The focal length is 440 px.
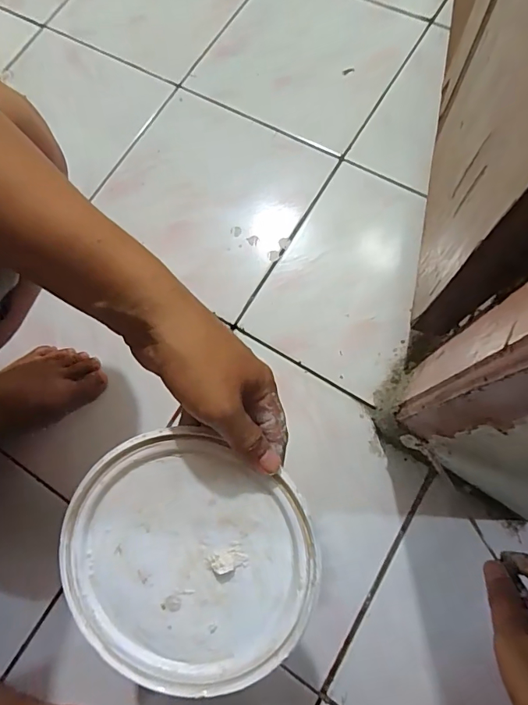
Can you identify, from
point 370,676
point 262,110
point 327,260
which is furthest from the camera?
point 262,110

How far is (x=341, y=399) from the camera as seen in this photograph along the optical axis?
0.572 metres

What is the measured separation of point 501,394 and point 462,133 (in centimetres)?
30.5

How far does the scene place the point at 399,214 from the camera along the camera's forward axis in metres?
0.622

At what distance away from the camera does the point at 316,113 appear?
2.236 feet

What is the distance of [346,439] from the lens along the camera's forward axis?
22.17 inches

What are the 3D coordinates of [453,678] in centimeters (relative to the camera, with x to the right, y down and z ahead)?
(19.8, 34.1, 49.2)

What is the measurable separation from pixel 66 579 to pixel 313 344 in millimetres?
375

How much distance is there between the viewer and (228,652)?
12.54 inches

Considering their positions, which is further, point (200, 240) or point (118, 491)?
point (200, 240)

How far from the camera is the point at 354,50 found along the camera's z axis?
698 mm

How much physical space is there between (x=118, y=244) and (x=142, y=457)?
0.494 feet

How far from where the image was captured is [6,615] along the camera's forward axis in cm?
66.4

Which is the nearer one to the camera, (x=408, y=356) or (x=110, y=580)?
(x=110, y=580)

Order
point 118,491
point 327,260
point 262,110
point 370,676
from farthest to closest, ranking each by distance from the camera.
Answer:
point 262,110
point 327,260
point 370,676
point 118,491

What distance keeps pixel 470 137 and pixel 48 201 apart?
0.374m

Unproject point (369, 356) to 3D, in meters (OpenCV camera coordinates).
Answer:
(0.136, 0.004, 0.578)

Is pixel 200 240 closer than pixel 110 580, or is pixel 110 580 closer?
pixel 110 580

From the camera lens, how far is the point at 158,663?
0.320m

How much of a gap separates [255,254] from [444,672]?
0.533m

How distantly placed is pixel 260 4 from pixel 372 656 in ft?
3.233

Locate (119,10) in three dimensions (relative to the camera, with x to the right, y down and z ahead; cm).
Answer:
(-27.1, -64.1, 78.4)

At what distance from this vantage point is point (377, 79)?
0.679 m
